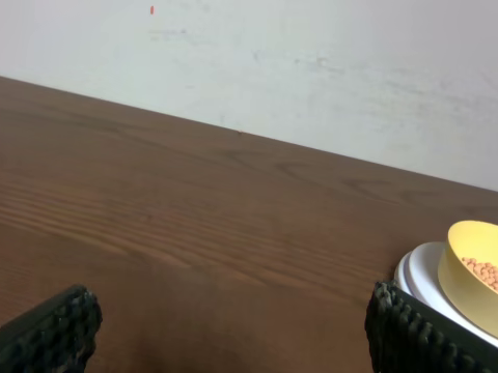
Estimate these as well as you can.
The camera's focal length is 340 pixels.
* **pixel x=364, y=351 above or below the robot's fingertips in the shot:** Below.
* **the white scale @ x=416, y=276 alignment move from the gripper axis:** 17.3 cm right, 14.6 cm down.
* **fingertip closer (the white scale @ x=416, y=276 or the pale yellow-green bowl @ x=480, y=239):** The white scale.
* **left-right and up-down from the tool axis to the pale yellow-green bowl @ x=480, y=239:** 24.8 cm right, 12.5 cm down.
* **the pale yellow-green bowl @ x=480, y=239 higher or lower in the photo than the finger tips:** Higher.
